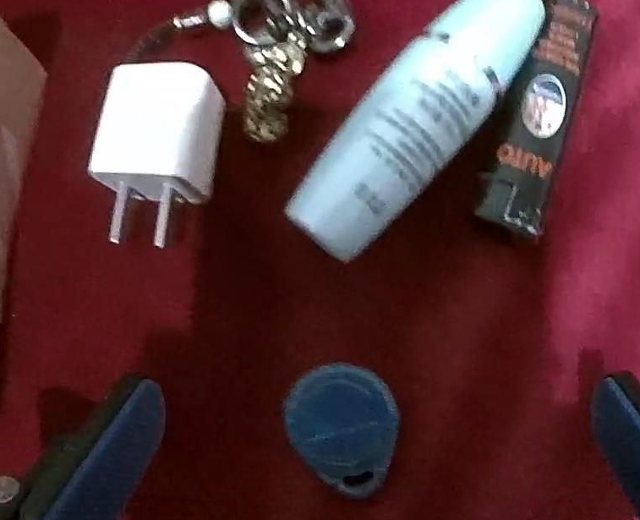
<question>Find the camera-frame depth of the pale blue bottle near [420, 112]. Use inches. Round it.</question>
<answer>4 in.</answer>
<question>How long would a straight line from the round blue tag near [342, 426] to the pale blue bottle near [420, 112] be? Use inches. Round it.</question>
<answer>3 in.</answer>
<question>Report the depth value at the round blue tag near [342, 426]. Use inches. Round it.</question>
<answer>5 in.</answer>
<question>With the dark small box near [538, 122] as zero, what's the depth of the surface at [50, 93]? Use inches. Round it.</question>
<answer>1 in.</answer>
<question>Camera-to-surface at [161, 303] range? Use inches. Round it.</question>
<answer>5 in.</answer>
